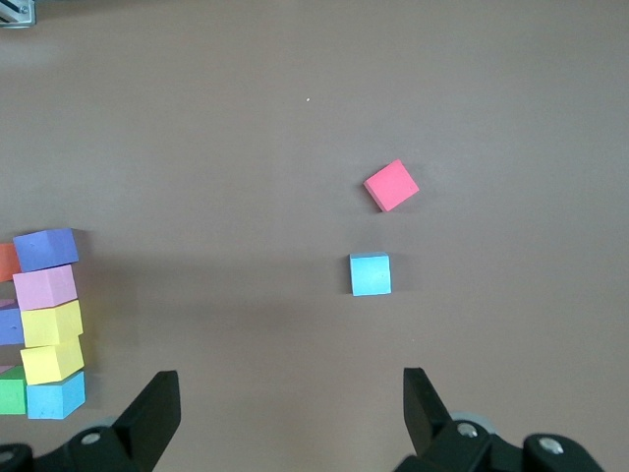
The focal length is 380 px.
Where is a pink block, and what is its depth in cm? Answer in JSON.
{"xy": [391, 186], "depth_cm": 58.2}
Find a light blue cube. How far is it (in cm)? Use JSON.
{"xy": [370, 267], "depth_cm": 59.4}
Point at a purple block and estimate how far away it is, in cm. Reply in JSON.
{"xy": [12, 333], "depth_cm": 62.9}
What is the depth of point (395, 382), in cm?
66.3
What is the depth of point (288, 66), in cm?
63.2
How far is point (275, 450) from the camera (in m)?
0.685
